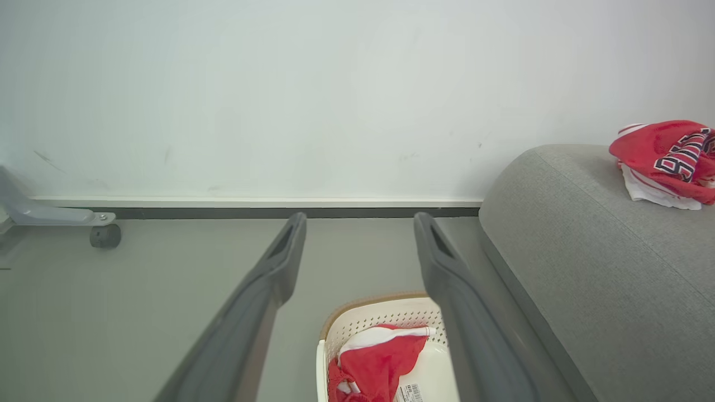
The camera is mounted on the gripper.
Question: How long would a straight line from point (x=484, y=18) to point (x=558, y=164) be?
A) 33 cm
B) 72 cm
C) 15 cm
D) 157 cm
Answer: A)

Question: Tell me the distance between the camera and point (x=326, y=290).
A) 36 cm
B) 62 cm
Answer: B)

Question: Checking: how far is point (x=607, y=77) from my camera right now?
A) 160 cm
B) 102 cm
C) 65 cm
Answer: C)

Question: Estimate depth: point (x=73, y=200).
A) 60 cm
B) 35 cm
Answer: A)

Question: Please report the distance between the lens and point (x=484, y=18).
A) 36 cm
B) 53 cm
Answer: B)

Question: Estimate how far from the lens point (x=132, y=104) is.
A) 51 cm
B) 25 cm
Answer: A)

Question: Point (x=558, y=164) — depth?
A) 53 cm
B) 22 cm
C) 34 cm
Answer: A)

Question: Give me the range from the camera to point (x=391, y=372).
A) 27 cm
B) 48 cm
Answer: B)

